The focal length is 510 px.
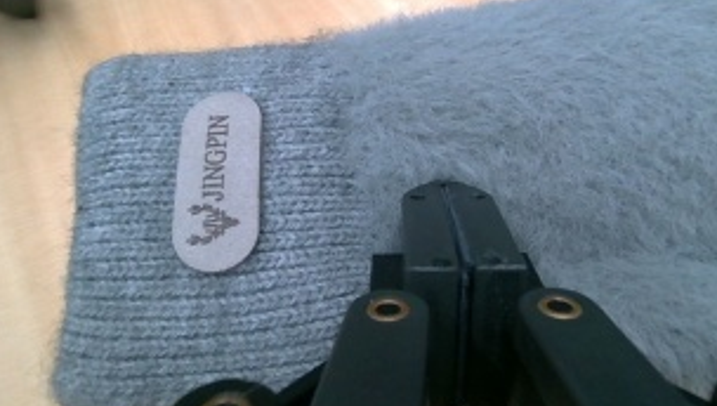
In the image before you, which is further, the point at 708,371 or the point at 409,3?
the point at 409,3

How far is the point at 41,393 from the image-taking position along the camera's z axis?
127 mm

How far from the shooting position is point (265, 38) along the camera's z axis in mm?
161

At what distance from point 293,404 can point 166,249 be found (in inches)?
2.36

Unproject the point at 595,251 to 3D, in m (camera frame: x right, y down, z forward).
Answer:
(0.050, 0.010, 0.105)

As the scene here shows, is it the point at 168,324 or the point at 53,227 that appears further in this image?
the point at 53,227

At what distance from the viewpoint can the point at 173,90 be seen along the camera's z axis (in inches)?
5.70

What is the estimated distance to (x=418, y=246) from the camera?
83mm

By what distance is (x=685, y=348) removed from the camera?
0.09m

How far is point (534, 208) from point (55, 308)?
11.9 centimetres

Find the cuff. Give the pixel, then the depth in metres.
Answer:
[305,204], 0.117 metres

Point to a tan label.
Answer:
(220, 182)

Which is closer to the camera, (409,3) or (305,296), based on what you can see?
(305,296)

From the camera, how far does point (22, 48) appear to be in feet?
0.57

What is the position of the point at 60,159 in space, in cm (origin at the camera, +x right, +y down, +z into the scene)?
(-8.5, -1.3, 15.3)

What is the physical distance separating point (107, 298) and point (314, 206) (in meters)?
0.05

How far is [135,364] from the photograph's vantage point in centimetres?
10.3

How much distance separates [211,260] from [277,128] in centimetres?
4.0

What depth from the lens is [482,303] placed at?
0.08 metres
